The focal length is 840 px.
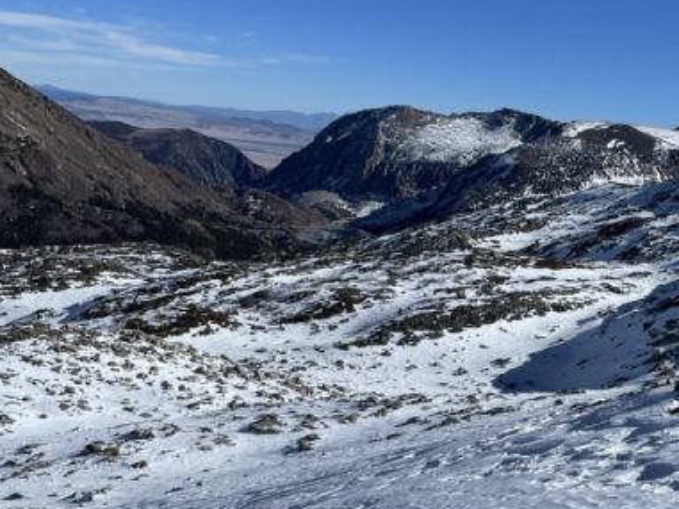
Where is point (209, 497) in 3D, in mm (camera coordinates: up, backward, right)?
(-5591, -19321, -2940)

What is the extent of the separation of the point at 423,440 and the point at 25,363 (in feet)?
55.9

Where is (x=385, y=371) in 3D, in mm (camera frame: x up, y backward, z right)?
(-5327, -37718, 2126)

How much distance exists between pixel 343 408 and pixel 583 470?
15.6 metres

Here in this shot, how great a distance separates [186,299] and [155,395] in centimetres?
2450

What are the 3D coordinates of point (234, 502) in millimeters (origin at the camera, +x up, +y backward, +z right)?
(-5323, -17929, -2215)

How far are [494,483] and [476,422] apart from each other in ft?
27.3

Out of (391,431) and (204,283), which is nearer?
(391,431)

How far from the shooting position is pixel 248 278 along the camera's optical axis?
61429mm

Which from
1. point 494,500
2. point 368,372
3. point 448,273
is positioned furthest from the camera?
point 448,273

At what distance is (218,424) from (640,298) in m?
30.7

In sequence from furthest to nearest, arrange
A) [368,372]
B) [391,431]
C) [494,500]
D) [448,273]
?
[448,273], [368,372], [391,431], [494,500]

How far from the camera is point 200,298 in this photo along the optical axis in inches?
2224

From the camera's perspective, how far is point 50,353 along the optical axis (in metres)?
33.2

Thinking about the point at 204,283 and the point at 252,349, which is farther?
the point at 204,283

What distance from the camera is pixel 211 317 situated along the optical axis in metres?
47.7

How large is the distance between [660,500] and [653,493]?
1.51 ft

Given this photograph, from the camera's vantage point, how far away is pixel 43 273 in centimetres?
7192

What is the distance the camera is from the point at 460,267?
5681 centimetres

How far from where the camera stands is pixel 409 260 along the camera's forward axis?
205 ft

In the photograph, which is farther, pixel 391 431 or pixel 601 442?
pixel 391 431

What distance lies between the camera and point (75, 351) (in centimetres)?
3381

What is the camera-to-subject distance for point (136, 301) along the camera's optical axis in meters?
55.6
